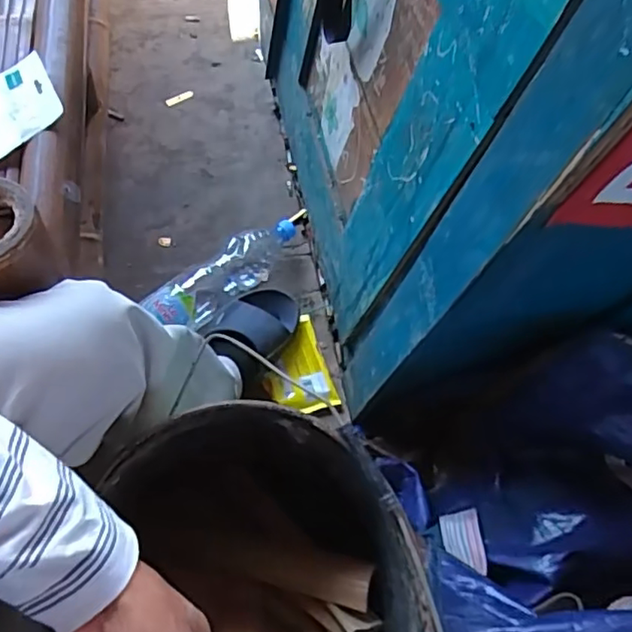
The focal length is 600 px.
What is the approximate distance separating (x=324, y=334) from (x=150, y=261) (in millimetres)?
315

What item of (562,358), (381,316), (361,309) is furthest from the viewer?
(361,309)

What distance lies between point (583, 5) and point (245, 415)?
389 mm

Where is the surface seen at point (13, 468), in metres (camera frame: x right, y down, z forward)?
(-0.188, 0.095, 0.352)

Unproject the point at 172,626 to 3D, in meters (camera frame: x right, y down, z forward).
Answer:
(-0.090, 0.185, 0.370)

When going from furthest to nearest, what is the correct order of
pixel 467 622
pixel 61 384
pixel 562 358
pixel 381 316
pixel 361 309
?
pixel 361 309, pixel 381 316, pixel 562 358, pixel 467 622, pixel 61 384

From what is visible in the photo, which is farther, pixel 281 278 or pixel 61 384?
pixel 281 278

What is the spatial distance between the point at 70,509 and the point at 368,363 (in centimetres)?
51.4

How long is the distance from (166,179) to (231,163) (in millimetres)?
125

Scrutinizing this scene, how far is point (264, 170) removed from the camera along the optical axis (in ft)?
3.54

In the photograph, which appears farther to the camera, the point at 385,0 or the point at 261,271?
the point at 261,271

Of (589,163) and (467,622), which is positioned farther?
(467,622)

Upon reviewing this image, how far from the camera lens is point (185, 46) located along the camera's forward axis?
1.18 m

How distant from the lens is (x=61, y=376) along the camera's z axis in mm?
405

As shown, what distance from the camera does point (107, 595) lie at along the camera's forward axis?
0.36 metres

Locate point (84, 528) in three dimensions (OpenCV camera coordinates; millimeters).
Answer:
(-144, 130, 361)

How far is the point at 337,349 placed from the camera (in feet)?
3.25

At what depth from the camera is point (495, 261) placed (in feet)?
1.64

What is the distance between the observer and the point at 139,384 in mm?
468

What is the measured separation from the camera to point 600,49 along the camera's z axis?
13.92 inches

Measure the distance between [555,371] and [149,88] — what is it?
88.1 centimetres

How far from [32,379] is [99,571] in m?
0.13

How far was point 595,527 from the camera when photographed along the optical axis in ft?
2.18
